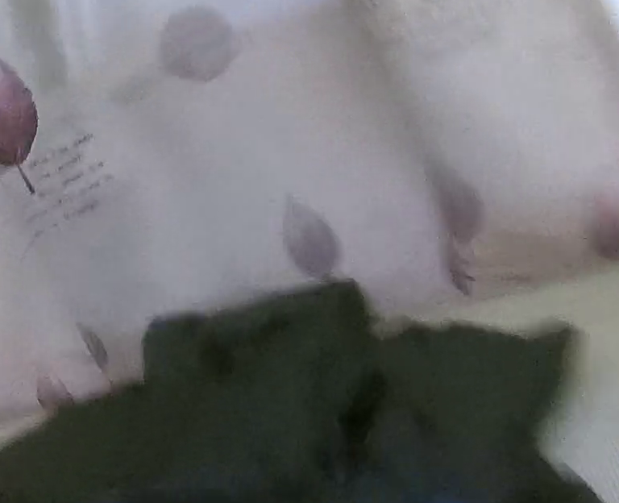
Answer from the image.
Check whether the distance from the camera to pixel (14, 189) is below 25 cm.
no
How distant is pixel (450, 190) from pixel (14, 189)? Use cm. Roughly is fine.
The distance is about 44 cm.
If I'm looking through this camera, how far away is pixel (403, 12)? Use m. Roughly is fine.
It's roughly 0.48 m from the lens.
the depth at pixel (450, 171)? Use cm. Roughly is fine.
Its depth is about 54 cm.
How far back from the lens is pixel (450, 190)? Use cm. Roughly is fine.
I'd estimate 55 cm.
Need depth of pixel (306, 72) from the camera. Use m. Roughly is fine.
Roughly 0.57 m.
